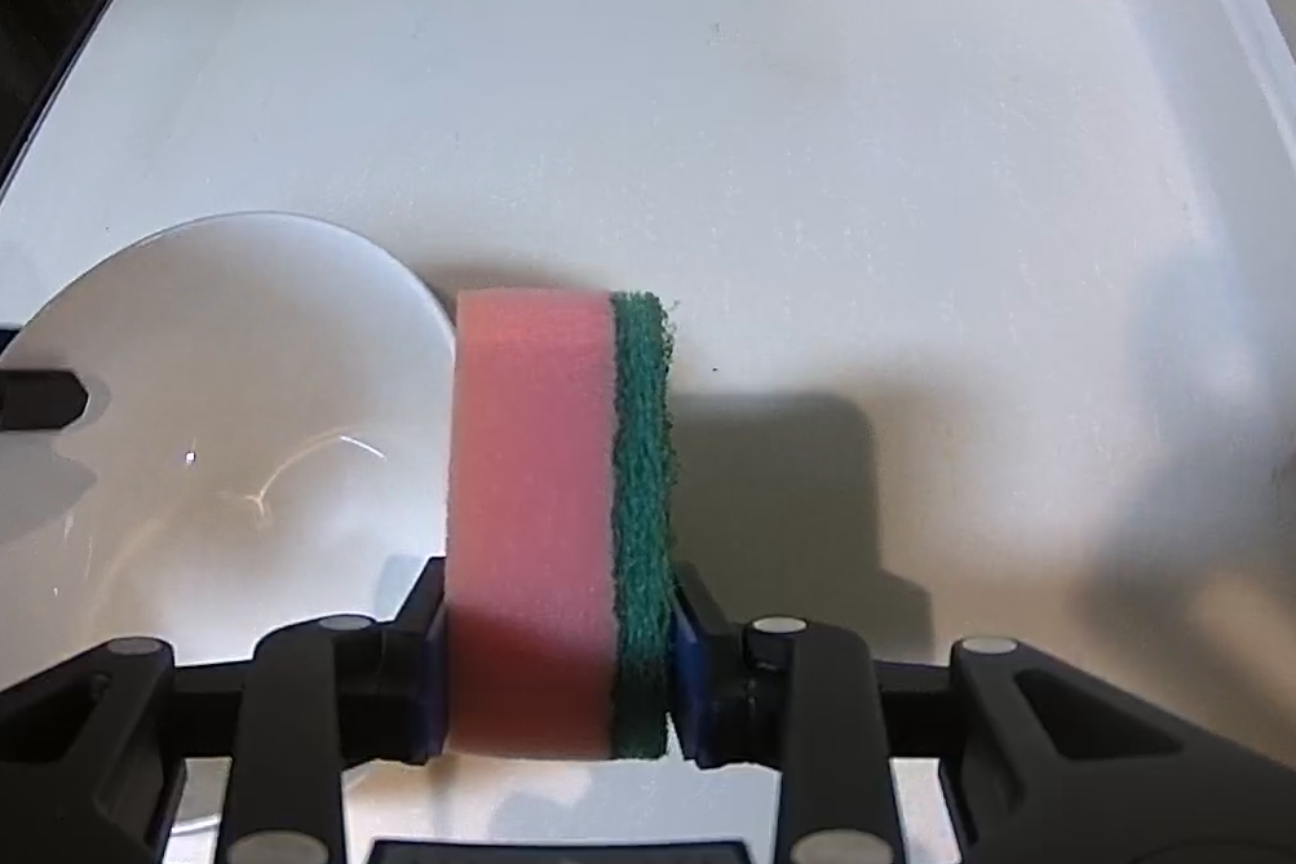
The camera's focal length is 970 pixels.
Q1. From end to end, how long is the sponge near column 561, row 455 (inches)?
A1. Around 2.6 inches long.

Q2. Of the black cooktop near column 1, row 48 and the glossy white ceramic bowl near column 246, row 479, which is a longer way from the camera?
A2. That would be the black cooktop.

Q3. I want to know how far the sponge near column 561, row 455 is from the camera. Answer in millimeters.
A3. It's roughly 132 millimeters from the lens.

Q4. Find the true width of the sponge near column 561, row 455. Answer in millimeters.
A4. Approximately 30 millimeters.

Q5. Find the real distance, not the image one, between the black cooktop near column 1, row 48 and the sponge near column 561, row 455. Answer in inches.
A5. approx 19.8 inches

